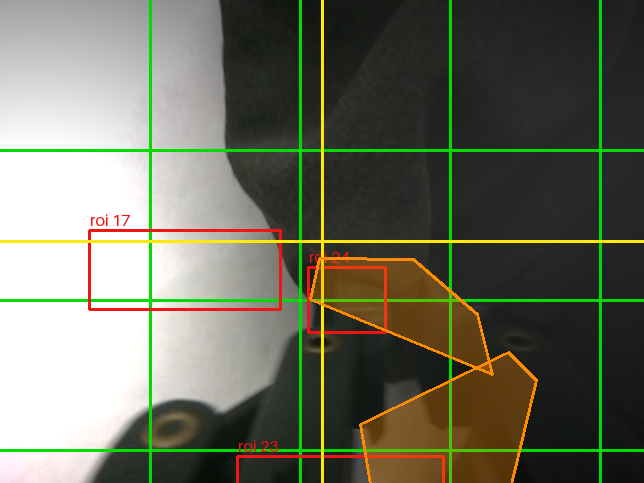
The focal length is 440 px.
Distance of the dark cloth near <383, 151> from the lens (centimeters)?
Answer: 8.1cm
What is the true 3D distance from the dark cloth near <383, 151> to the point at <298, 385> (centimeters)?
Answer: 4.4cm
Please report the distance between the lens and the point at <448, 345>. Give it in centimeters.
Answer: 7.6cm
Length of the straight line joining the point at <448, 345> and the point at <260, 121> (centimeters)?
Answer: 8.0cm
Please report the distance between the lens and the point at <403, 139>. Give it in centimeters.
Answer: 7.9cm
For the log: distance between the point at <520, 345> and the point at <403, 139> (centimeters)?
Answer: 4.1cm
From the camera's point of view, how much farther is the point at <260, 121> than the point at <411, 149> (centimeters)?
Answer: 4.3cm
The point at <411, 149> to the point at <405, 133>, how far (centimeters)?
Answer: 0.3cm
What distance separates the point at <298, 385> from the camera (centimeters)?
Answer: 6.3cm
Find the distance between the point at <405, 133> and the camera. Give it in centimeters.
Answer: 7.9cm
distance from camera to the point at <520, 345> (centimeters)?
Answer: 6.9cm
